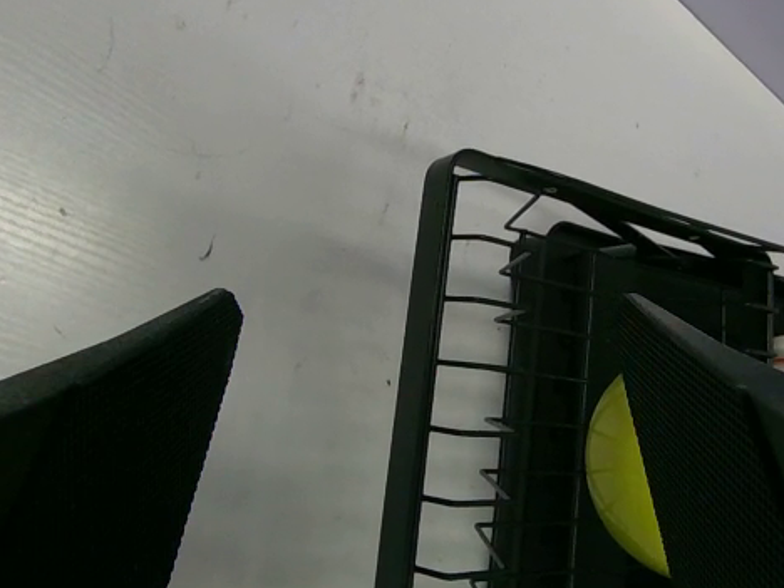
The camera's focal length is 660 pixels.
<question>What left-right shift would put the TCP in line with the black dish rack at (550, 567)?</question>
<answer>Right 65 millimeters.</answer>
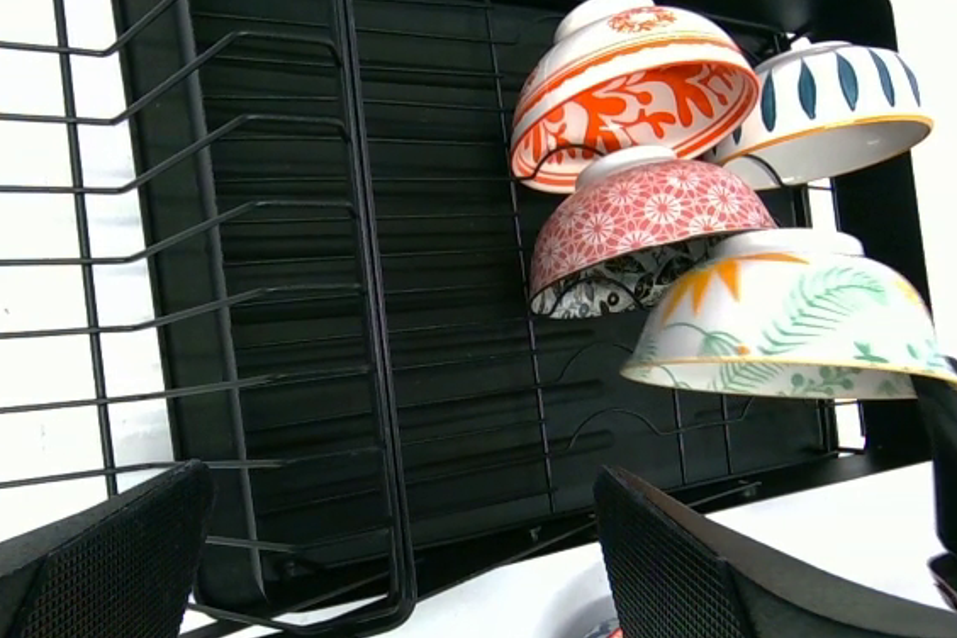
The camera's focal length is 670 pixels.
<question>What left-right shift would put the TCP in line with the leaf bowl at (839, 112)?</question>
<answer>Right 199 millimeters.</answer>
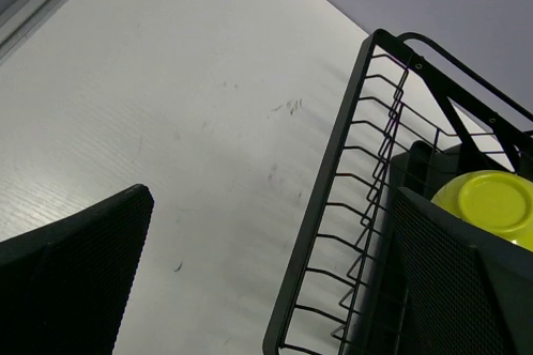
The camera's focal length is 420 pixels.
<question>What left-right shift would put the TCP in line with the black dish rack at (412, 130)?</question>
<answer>Right 164 millimeters.</answer>
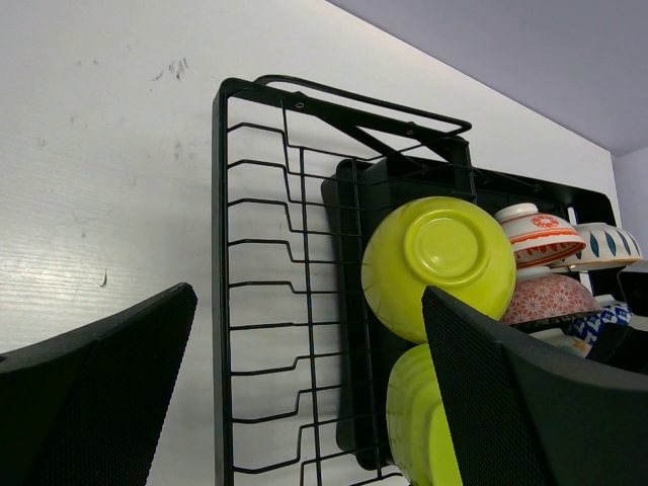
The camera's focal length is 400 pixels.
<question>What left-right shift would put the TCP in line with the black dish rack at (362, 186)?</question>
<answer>Right 41 millimeters.</answer>
